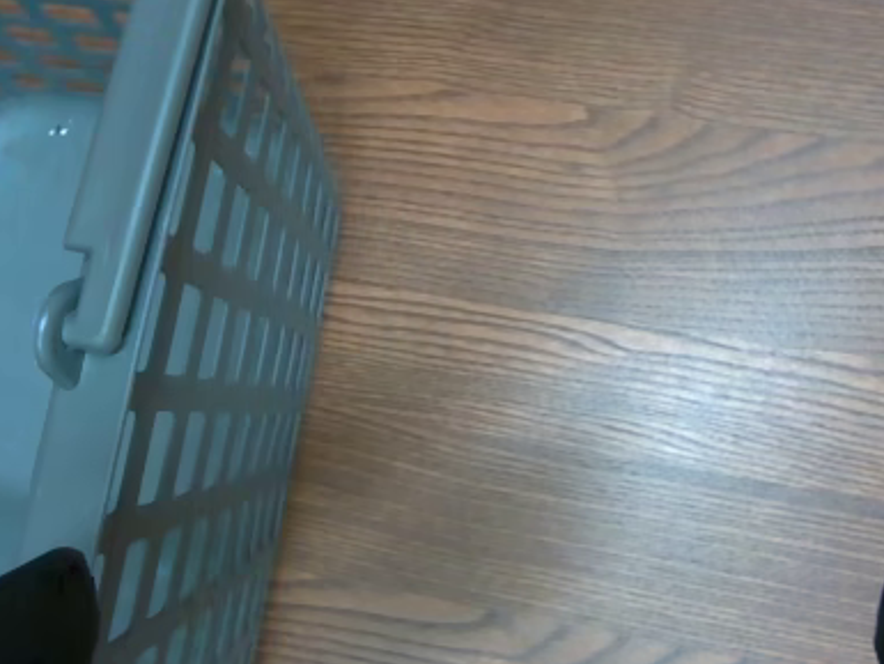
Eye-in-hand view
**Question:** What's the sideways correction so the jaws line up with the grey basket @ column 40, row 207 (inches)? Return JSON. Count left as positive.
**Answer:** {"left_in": 10.2}

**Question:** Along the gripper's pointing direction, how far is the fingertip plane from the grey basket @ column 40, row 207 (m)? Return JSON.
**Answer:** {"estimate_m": 0.358}

